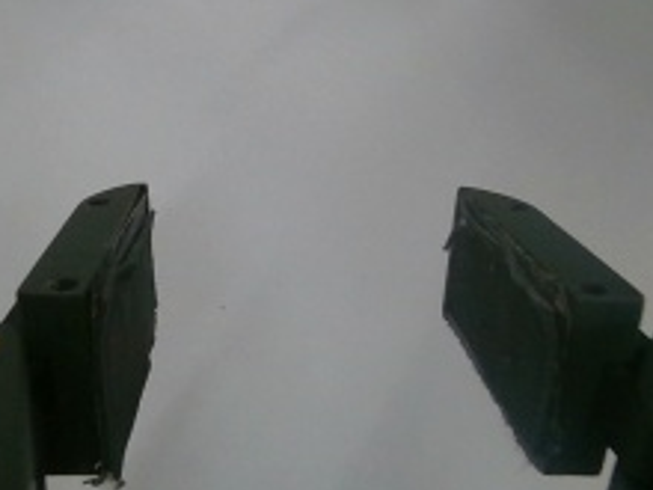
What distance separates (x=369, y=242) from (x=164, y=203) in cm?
6.5

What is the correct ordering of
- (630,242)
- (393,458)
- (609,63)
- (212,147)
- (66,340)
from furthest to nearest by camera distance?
1. (609,63)
2. (630,242)
3. (212,147)
4. (393,458)
5. (66,340)

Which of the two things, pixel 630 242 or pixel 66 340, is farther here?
pixel 630 242

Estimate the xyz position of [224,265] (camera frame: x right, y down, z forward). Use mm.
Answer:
(-30, 6, 185)

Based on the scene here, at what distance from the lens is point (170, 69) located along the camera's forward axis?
0.210m

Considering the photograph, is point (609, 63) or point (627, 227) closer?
point (627, 227)

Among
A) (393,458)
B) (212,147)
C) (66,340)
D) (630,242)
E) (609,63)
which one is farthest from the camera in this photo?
(609,63)

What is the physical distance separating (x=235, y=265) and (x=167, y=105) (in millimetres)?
59

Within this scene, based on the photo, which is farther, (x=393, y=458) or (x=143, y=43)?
(x=143, y=43)

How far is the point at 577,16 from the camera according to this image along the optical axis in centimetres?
29.0

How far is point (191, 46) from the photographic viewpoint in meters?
0.217

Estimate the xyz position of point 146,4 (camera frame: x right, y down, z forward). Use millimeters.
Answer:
(-63, -84, 219)

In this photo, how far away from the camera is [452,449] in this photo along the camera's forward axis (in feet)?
0.602

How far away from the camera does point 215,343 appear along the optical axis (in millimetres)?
174

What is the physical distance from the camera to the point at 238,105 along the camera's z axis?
21.2 cm

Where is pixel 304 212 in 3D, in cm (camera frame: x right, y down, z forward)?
(-0.7, -1.0, 20.2)

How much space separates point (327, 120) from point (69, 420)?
6.35 inches

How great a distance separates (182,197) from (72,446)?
0.393 feet

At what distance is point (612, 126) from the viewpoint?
266mm

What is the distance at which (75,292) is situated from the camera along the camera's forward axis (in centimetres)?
7.4

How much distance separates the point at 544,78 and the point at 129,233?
21.7 cm

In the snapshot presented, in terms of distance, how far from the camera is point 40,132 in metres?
0.185

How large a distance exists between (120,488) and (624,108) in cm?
23.8
